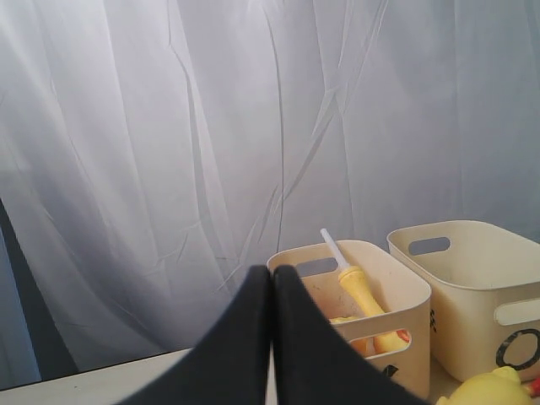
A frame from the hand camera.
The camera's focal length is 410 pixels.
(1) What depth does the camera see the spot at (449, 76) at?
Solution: About 85.4 centimeters
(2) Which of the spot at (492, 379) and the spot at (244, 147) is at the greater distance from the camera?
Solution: The spot at (244, 147)
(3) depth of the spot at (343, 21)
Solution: About 80.8 centimeters
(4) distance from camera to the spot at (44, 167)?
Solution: About 80.6 centimeters
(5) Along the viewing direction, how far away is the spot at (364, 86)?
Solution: About 83.7 centimeters
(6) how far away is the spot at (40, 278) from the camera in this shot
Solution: About 90.9 centimeters
